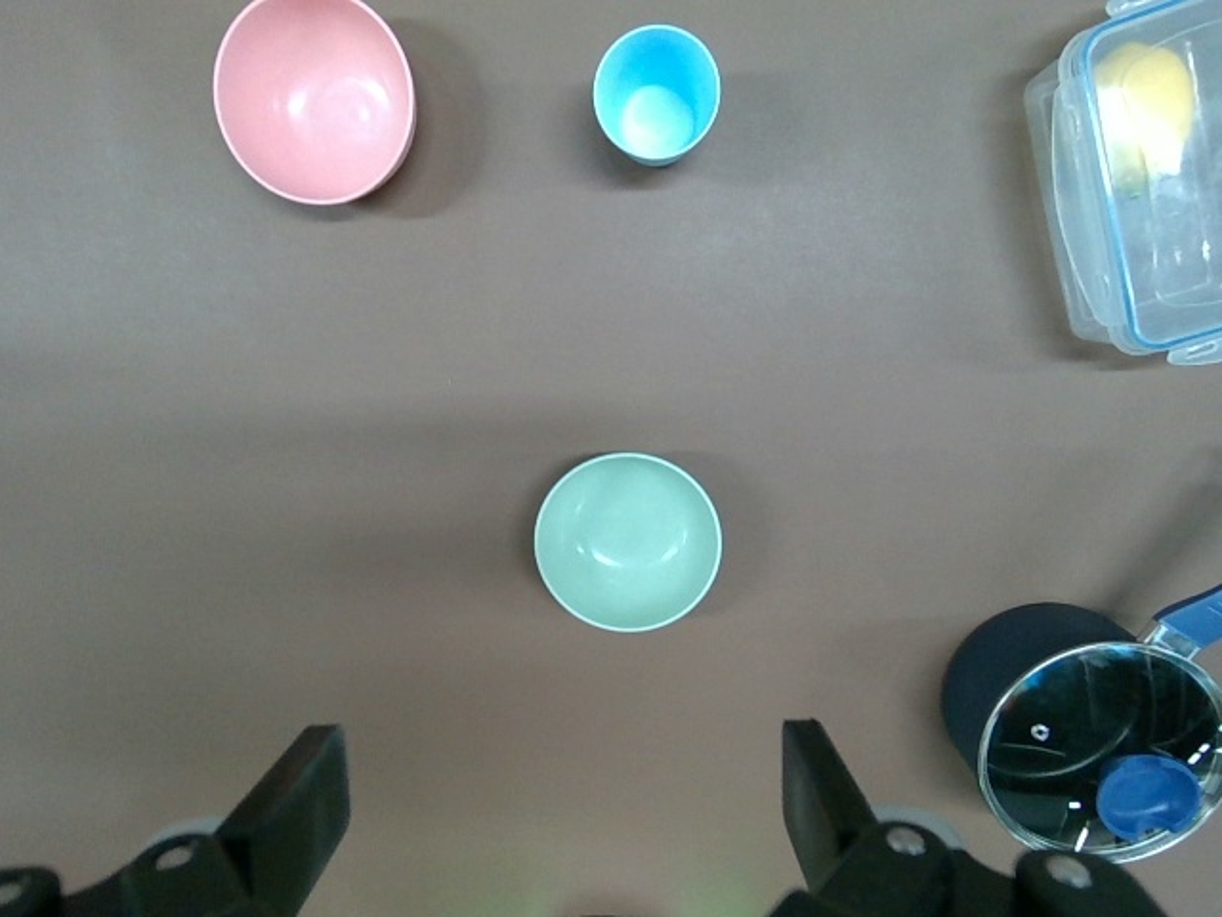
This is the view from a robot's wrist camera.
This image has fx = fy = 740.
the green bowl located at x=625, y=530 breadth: 5.5 inches.
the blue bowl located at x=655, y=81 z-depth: 20.1 inches.
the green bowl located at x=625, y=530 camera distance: 23.0 inches.
